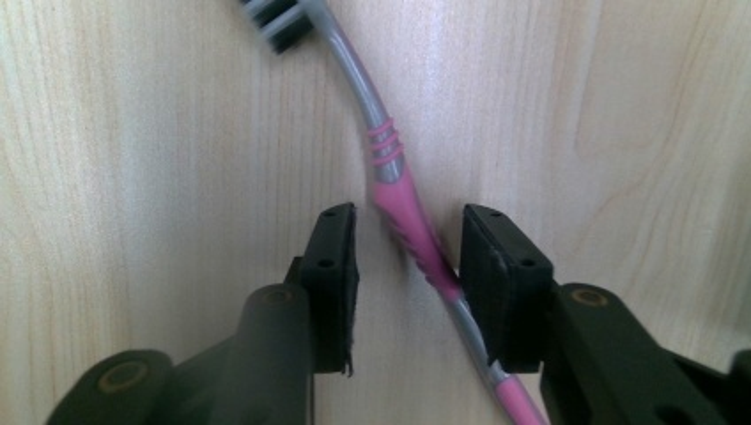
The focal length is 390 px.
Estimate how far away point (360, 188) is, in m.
0.107
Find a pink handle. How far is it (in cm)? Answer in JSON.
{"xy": [397, 200], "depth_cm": 9.8}
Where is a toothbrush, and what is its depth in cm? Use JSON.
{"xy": [287, 18], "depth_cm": 8.7}
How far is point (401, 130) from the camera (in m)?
0.105
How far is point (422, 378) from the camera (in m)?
0.123
